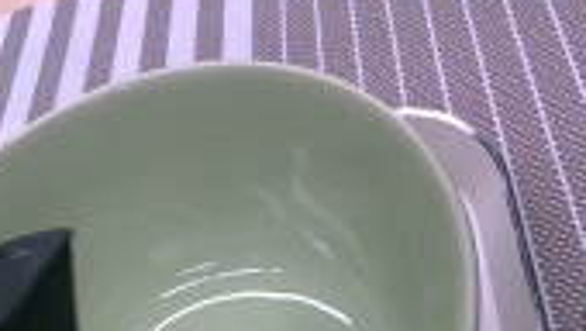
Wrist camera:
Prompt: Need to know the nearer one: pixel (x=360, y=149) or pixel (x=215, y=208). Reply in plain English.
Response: Of pixel (x=360, y=149) and pixel (x=215, y=208), the shallower in depth is pixel (x=360, y=149).

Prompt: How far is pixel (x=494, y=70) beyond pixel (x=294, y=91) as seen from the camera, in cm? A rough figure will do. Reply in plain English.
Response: From the camera, pixel (x=494, y=70) is more distant than pixel (x=294, y=91) by 8 centimeters.

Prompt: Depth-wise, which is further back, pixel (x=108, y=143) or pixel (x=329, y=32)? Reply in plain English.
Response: Given pixel (x=108, y=143) and pixel (x=329, y=32), the farther one from the lens is pixel (x=329, y=32).

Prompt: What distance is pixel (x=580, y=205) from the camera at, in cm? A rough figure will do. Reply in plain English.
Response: Measured from the camera, pixel (x=580, y=205) is 20 centimeters away.

